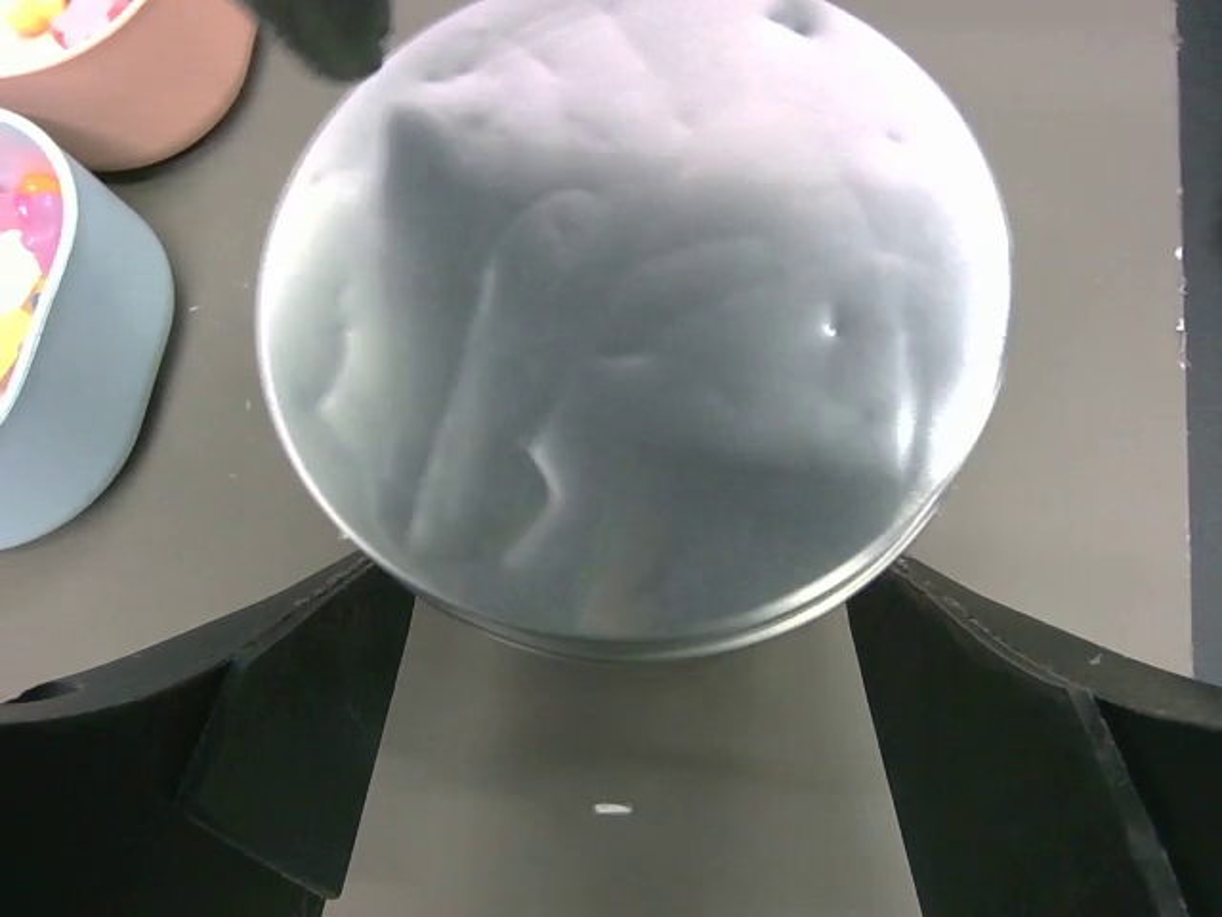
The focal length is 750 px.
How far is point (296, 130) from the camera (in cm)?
21.7
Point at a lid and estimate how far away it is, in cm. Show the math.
Position in the image: (634, 306)
Edges: (258, 328), (1005, 328)
Size in the image = 1005 - 258 = 747 px
Physical size ≈ 8.0 cm
Depth = focal length · physical size / size in the image = 750 · 8.0 / 747 = 8.0 cm
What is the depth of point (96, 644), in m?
0.180
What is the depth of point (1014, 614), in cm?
10.2
